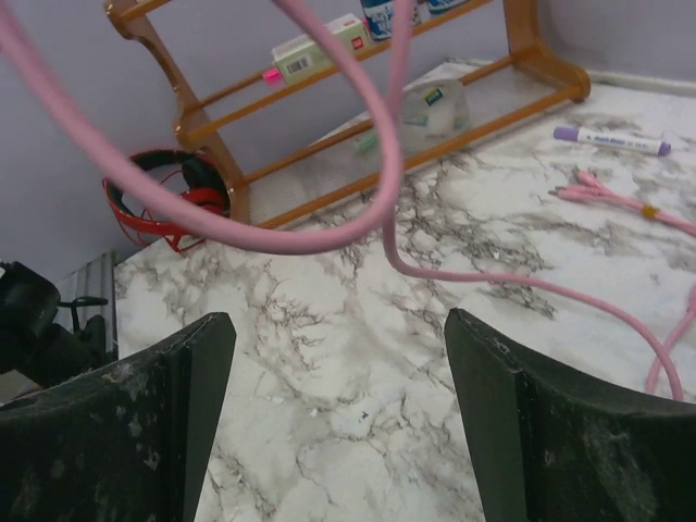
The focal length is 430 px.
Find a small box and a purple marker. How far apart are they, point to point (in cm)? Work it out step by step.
Small box: at (300, 59), depth ≈ 50.2 cm
Purple marker: at (581, 135), depth ≈ 48.2 cm
Offset in the image plane ≈ 33.6 cm
Depth offset = 50.2 − 48.2 = 2.0 cm
Straight-line distance = √(offset in the image plane² + depth offset²) = √(33.6² + 2.0²) = 33.7 cm
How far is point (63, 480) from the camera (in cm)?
6.5
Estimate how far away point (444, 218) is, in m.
0.48
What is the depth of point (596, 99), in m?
0.54
